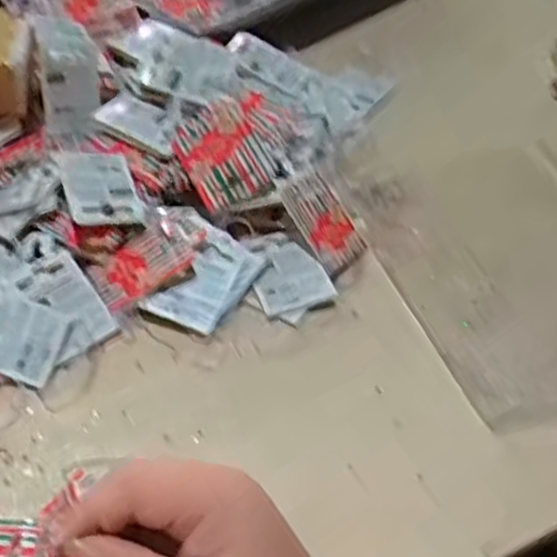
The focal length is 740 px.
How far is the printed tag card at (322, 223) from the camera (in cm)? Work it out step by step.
Endpoints: (294, 178), (350, 265)
Actual span ~ 6.4 cm
Span in pixels = sqrt((350 - 294)**2 + (265 - 178)**2) = 103 px
Distance from the camera = focal length * actual span / span in pixels = 740 * 6.4 / 103 = 46.0 cm
